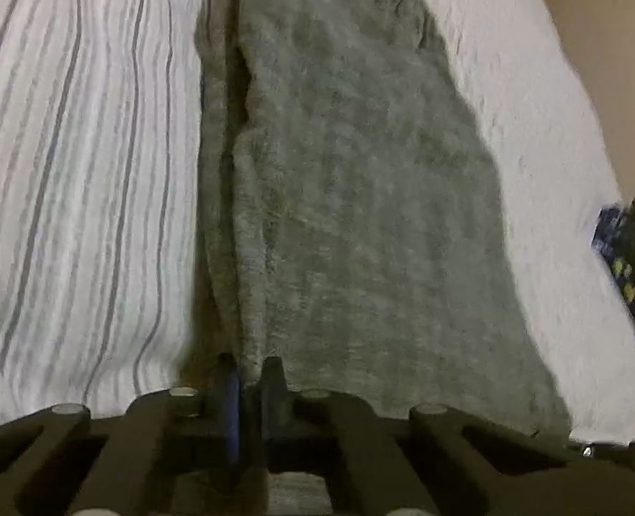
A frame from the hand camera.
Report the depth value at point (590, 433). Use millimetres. 484 mm.
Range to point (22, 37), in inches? 5.9 in.
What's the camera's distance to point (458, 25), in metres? 0.576 m.
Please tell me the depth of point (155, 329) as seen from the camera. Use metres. 0.165 m.
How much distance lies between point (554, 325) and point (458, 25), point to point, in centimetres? 35.7 cm.
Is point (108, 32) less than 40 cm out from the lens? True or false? True.
